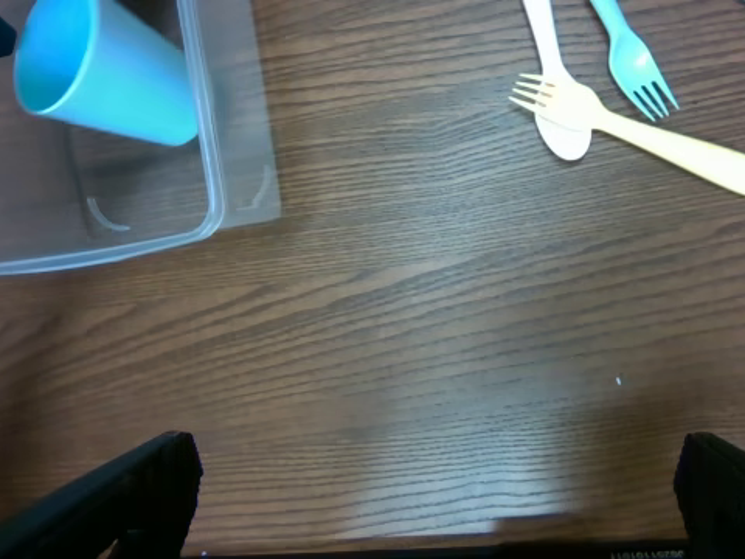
[request] Is the claim 'the blue fork @ (637, 72) is not on the left side of the photo' correct?
[reply] yes
[request] After a horizontal flip of the picture, would the white spoon @ (567, 142) sit further to the right or left than the small teal cup @ (101, 76)?
[reply] left
[request] Measuring horizontal pixel position from the image's left edge, is the small teal cup @ (101, 76) nearer to that edge than the white spoon @ (567, 142)?
[reply] yes
